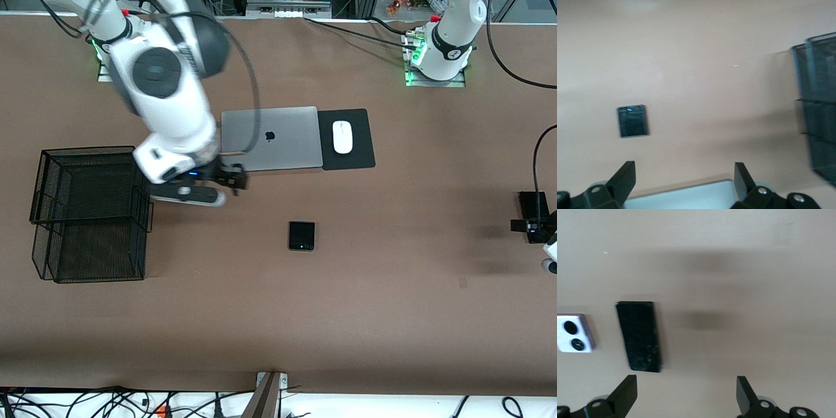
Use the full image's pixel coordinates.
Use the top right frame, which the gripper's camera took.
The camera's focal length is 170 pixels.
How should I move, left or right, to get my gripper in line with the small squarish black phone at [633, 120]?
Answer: left
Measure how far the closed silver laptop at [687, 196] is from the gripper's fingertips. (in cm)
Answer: about 34.5 cm
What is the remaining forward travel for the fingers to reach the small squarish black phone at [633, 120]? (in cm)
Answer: about 29.0 cm
